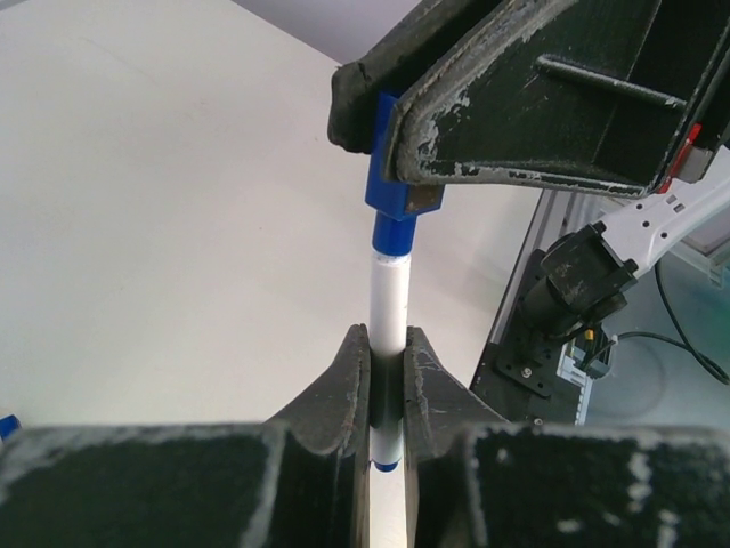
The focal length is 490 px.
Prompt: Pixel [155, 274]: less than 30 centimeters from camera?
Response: no

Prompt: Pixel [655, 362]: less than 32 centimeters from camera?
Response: no

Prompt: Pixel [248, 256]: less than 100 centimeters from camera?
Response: yes

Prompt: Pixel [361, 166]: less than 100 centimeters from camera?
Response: yes

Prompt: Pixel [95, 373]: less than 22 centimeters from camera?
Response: no

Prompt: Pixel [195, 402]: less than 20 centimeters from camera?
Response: no

